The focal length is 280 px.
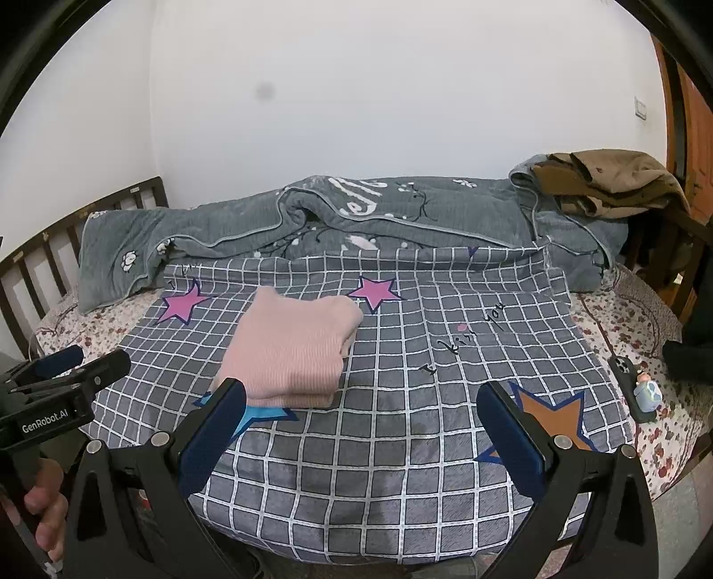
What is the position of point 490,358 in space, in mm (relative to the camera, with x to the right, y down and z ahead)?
(203, 85, 394)

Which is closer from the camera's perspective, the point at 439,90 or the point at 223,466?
the point at 223,466

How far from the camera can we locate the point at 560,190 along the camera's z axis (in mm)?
476

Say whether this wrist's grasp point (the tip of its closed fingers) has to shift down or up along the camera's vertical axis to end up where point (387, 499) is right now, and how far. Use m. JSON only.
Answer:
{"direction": "down", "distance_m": 0.178}

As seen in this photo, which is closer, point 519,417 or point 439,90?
point 519,417

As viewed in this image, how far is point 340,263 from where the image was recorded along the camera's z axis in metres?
0.645

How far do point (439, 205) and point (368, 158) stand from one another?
39.0cm

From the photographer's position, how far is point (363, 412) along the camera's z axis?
1.099 feet

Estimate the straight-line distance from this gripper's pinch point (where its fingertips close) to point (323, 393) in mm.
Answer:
222

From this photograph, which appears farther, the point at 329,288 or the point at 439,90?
the point at 439,90

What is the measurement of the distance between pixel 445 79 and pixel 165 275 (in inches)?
43.13

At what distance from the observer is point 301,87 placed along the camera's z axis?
760mm

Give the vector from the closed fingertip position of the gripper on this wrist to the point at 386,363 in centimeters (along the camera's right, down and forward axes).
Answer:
(3.6, 5.5, 28.5)

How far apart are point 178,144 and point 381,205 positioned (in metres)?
1.025

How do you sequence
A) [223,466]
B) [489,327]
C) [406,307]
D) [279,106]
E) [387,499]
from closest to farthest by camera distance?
[387,499] → [223,466] → [489,327] → [406,307] → [279,106]

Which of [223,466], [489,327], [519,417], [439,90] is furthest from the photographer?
[439,90]

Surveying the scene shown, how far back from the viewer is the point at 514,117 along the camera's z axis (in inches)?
28.09

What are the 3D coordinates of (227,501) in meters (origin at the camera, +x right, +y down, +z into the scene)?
(-0.168, 0.247, 0.247)

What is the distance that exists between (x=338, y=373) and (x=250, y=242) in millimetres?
500

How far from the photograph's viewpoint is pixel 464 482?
0.249 meters

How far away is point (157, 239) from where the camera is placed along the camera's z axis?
0.673 m

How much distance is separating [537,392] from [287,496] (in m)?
0.354

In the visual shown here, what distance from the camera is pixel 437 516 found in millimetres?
227

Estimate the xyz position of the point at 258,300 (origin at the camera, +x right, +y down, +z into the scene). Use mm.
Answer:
(-197, -6, 501)

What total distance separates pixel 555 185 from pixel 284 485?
0.764 m

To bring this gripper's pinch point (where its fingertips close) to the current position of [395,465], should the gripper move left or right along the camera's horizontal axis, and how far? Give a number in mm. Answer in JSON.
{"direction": "right", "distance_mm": 37}

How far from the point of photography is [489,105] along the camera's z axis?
71.0 cm
